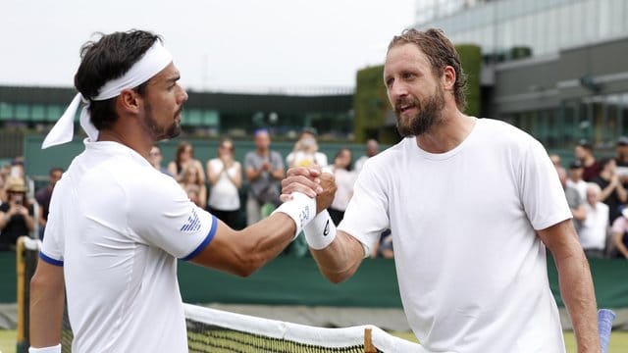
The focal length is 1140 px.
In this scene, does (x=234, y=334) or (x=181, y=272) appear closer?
(x=234, y=334)

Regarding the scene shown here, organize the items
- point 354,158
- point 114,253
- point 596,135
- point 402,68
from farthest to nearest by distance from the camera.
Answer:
point 596,135 → point 354,158 → point 402,68 → point 114,253

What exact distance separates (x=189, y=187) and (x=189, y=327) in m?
5.23

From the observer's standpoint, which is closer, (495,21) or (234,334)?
(234,334)

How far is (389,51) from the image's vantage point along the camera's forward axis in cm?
427

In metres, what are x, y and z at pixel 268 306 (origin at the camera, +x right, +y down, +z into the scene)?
(-0.52, 1.47, 12.91)

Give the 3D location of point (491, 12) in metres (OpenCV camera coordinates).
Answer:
(7.95, -7.38, 51.25)

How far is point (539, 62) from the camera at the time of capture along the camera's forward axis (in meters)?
44.1

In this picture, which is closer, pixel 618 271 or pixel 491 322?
pixel 491 322

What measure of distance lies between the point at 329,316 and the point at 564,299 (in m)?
8.94

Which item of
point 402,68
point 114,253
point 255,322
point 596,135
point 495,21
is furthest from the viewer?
point 495,21

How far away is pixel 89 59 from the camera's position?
3525mm

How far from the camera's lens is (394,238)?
4199 mm

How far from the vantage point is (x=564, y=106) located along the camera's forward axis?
40.8 meters

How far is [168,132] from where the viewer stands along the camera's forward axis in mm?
3602

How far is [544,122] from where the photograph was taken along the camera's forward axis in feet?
143

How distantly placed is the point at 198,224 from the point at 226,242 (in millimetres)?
107

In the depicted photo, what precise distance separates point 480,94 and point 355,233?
151ft

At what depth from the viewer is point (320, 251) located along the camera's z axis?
4156 millimetres

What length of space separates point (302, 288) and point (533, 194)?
9045 millimetres

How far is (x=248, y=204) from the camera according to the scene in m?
13.9

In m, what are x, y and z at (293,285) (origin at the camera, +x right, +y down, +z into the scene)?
(-0.23, 1.23, 12.88)

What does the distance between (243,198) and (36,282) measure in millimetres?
10713
